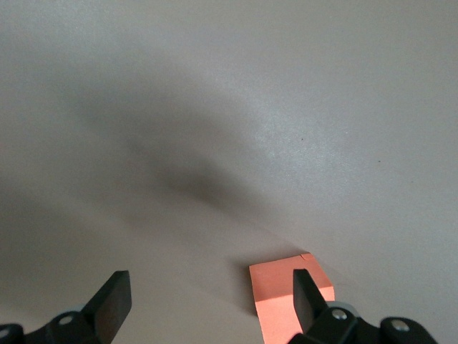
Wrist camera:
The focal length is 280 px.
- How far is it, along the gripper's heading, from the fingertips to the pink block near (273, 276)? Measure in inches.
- About 2.9 in.
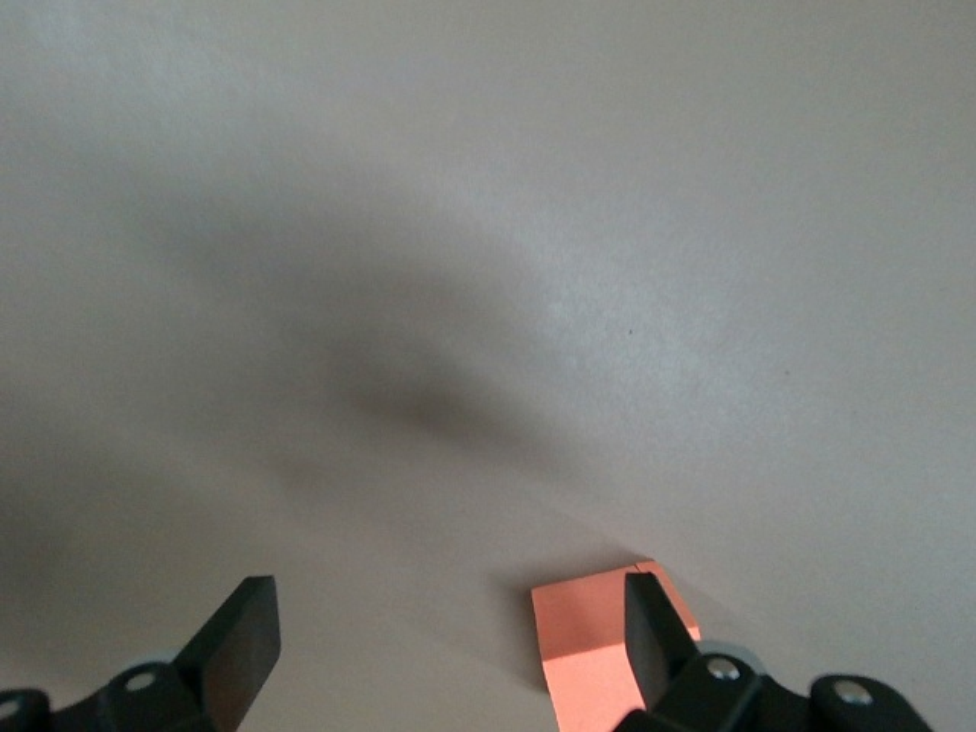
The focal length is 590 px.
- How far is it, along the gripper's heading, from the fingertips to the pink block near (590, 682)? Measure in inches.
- About 2.2 in.
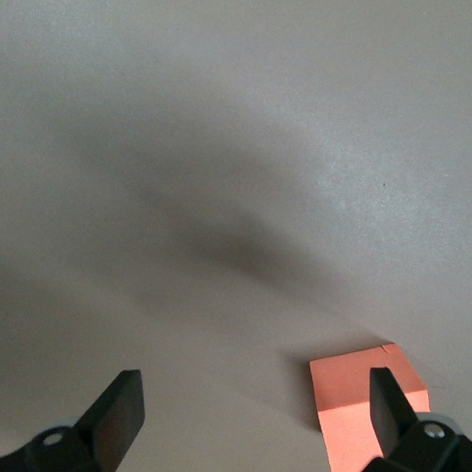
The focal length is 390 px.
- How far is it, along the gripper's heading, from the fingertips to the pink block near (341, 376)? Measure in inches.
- About 2.9 in.
